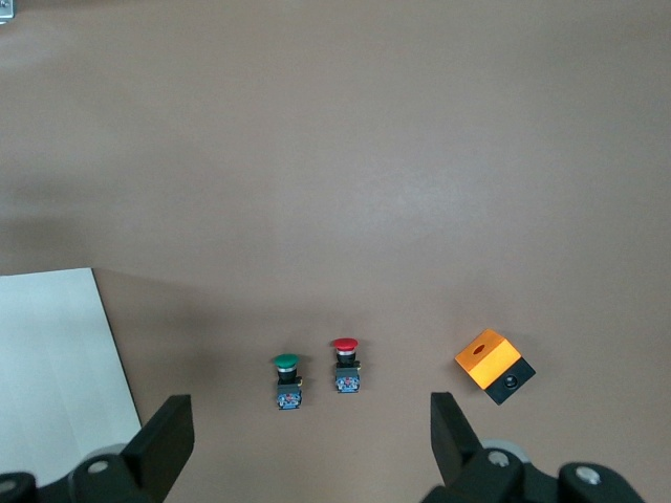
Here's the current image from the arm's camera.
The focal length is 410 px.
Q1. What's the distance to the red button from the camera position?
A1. About 612 mm.

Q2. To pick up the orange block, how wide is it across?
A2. About 71 mm.

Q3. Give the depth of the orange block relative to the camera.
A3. About 560 mm.

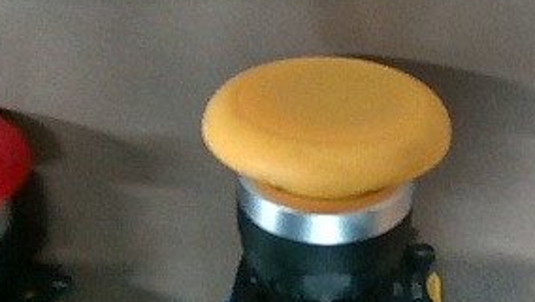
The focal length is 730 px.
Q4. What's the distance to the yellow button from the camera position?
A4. About 110 mm.

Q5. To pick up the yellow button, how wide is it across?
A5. About 38 mm.

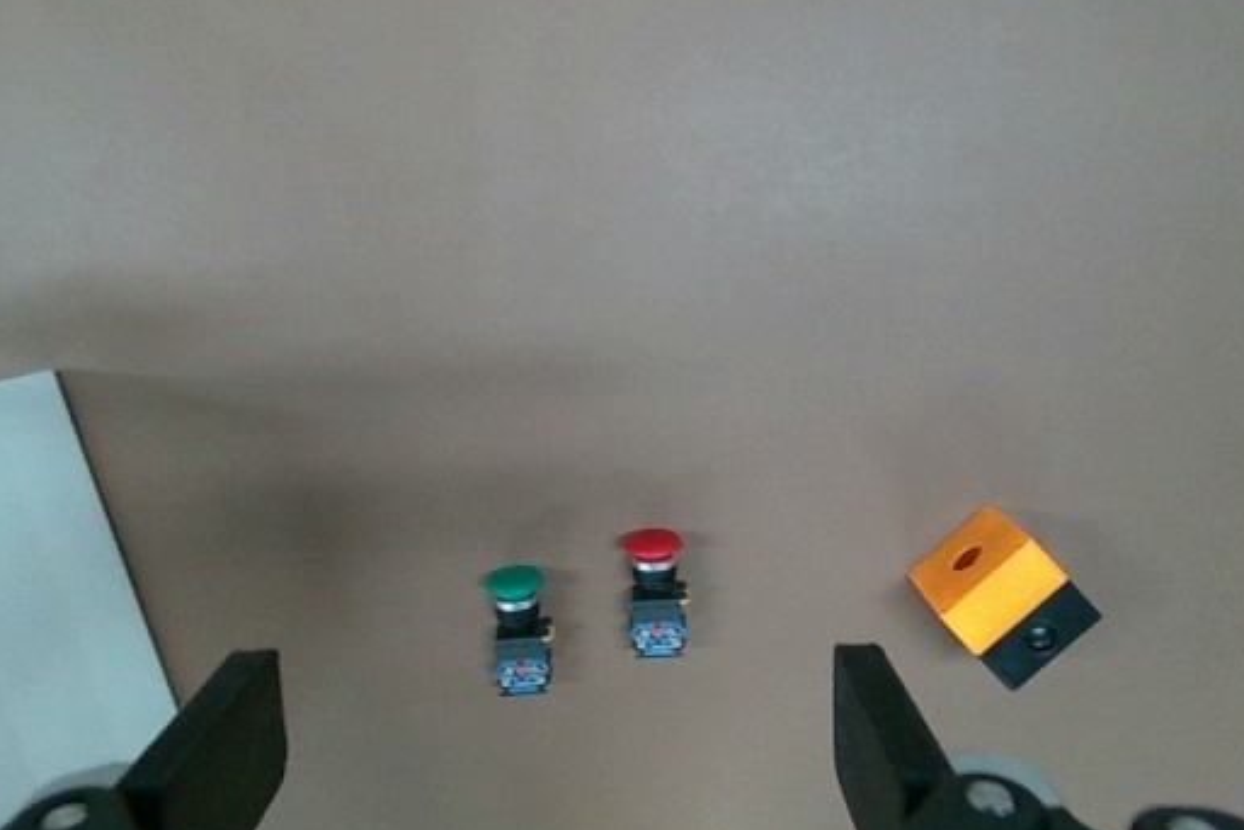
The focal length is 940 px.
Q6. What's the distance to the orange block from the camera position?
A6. About 557 mm.

